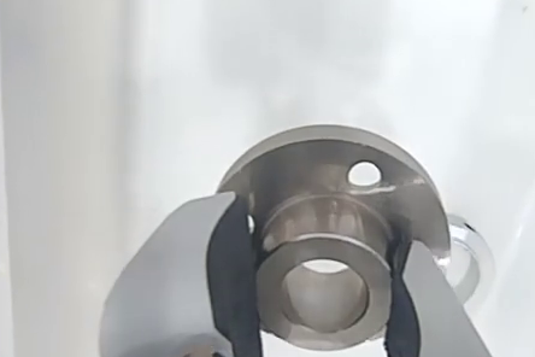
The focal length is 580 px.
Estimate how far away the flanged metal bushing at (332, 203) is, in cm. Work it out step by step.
Actual size ≈ 5.0 cm
Edge pixels: (307, 127), (376, 336)
Apparent size = √((376 − 307)² + (336 − 127)²) = 220 px
Distance = focal length × actual size / apparent size = 580 × 5.0 / 220 = 13.2 cm
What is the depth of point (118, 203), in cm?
24.8
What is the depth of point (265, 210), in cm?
12.9
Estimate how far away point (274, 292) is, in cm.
12.9
